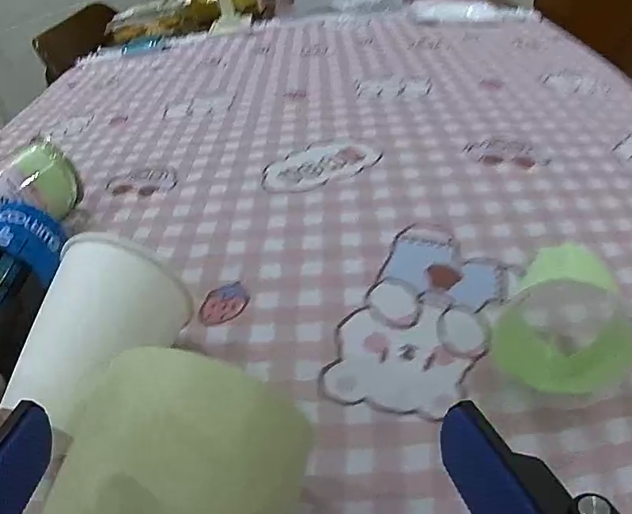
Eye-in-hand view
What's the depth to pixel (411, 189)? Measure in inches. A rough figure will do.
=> 13 in from the camera.
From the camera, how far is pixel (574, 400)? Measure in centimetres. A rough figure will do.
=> Approximately 20 cm.
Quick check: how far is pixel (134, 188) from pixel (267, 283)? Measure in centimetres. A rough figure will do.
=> They're about 17 cm apart.
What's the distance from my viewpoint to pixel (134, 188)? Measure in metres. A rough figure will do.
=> Its depth is about 0.38 m.
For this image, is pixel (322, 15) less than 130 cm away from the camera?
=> yes
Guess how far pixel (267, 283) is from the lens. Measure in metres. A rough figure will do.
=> Pixel (267, 283) sits about 0.28 m away.
